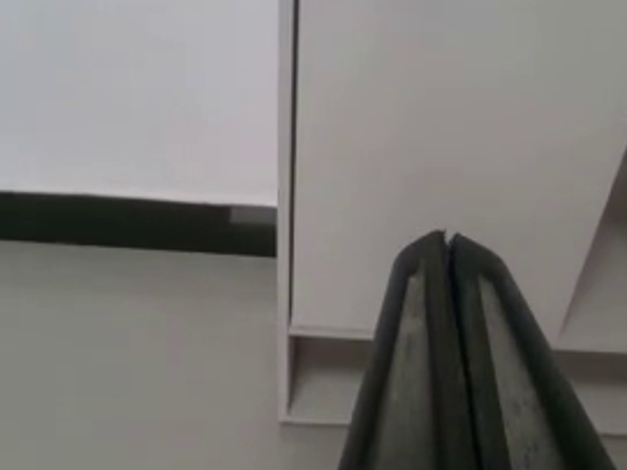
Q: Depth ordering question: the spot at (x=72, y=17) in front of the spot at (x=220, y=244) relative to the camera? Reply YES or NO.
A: YES
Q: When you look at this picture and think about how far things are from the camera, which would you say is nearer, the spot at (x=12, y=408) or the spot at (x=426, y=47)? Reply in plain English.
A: The spot at (x=426, y=47) is closest.
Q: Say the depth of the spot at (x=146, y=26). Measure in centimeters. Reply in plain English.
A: It's about 90 cm away.
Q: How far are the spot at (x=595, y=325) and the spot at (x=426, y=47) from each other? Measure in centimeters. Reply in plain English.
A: Approximately 41 cm.
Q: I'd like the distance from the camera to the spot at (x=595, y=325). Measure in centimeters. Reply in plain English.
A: It's 80 cm away.
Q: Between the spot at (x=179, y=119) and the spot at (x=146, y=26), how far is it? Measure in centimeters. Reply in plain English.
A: 12 cm
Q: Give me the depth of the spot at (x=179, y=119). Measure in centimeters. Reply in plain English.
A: The spot at (x=179, y=119) sits about 97 cm away.
